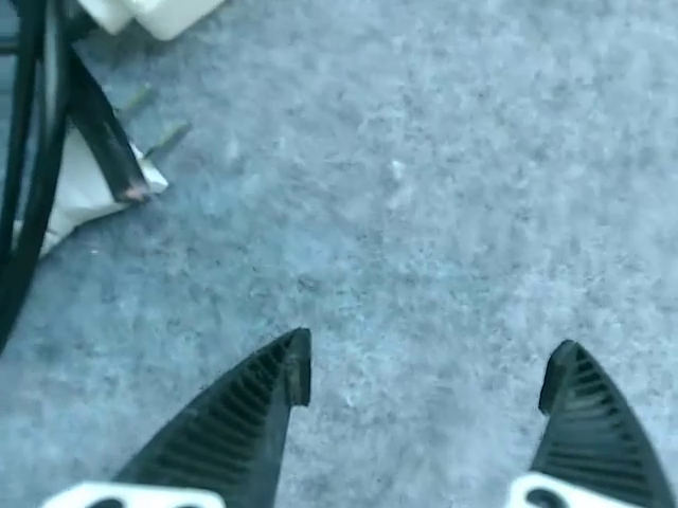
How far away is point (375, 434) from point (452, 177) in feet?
0.25

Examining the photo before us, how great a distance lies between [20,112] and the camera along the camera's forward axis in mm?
119

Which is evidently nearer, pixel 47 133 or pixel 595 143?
pixel 47 133

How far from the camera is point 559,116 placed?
0.433 ft

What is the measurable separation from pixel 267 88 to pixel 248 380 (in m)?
0.07

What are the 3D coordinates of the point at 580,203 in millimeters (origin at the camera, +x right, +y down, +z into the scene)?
(64, -14, 134)

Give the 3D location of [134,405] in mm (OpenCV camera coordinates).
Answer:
(-59, 41, 129)

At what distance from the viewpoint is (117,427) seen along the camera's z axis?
12.9cm

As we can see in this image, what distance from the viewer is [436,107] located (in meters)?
0.13

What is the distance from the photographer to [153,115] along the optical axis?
0.407 ft

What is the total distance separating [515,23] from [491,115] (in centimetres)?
2.5

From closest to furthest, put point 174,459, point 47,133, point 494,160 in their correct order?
point 174,459 → point 47,133 → point 494,160

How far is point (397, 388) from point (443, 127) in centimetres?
7.3

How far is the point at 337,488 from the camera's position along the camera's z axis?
5.33 inches

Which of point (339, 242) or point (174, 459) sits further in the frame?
point (339, 242)

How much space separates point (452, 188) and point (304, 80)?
4.9 cm

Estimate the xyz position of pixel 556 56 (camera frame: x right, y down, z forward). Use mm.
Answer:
(56, -54, 131)

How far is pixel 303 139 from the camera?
127mm

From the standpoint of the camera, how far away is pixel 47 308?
12.6 centimetres

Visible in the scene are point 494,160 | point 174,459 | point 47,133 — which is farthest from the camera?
point 494,160

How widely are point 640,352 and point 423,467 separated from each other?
0.07m

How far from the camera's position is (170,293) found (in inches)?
5.04

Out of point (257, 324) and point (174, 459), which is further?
point (257, 324)
